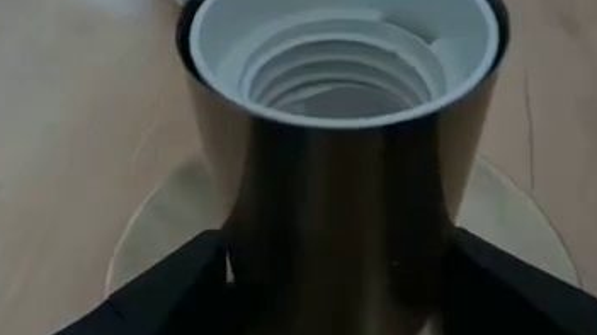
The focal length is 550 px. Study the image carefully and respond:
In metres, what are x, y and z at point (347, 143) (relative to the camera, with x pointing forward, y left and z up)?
(0.064, -0.006, 0.003)

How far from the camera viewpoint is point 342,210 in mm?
73

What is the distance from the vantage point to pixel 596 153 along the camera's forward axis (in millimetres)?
156

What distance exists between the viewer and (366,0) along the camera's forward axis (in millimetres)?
87

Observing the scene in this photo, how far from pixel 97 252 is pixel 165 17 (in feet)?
0.355

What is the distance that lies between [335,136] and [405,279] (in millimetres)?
36

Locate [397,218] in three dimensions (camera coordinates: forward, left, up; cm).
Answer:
(7.6, -1.3, -0.7)

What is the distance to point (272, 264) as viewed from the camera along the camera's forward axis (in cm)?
8.6

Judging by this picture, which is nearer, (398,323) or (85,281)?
(398,323)

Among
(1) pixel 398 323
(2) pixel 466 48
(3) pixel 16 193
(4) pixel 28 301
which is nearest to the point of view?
(2) pixel 466 48

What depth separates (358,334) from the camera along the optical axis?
0.315 feet

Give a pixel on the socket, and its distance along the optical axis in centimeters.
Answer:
(337,172), 6.7 centimeters

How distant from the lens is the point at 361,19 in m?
0.087

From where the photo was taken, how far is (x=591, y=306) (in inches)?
2.92

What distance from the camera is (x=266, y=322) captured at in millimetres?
101

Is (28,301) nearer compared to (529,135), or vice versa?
(28,301)

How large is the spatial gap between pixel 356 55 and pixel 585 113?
0.110m
